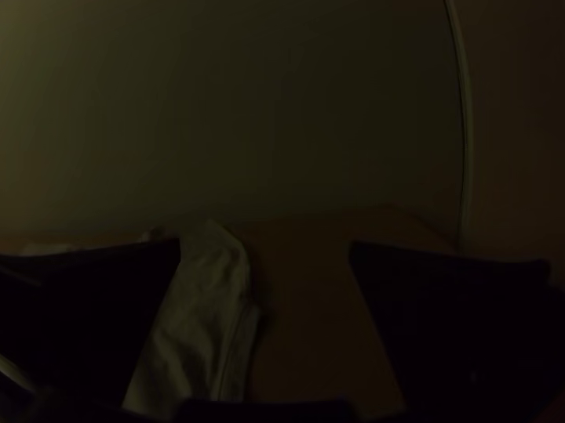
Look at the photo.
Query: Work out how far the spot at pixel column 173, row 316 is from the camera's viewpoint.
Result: ~28.8 cm.
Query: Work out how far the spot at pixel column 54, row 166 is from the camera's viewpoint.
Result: ~52.5 cm.
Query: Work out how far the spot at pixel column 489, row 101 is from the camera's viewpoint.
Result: ~50.7 cm.
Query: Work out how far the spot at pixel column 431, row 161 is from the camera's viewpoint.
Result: ~59.5 cm.
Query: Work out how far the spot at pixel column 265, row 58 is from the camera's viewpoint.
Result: ~49.3 cm.
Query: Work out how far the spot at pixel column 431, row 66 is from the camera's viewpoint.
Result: ~51.7 cm.
